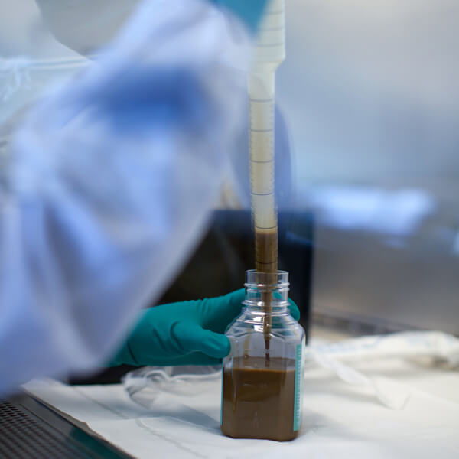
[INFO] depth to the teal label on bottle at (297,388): 23.1 in
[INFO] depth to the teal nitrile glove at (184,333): 23.9 in
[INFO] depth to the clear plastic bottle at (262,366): 22.7 in
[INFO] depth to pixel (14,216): 18.0 in
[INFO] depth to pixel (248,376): 22.6 in
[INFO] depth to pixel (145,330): 25.2 in
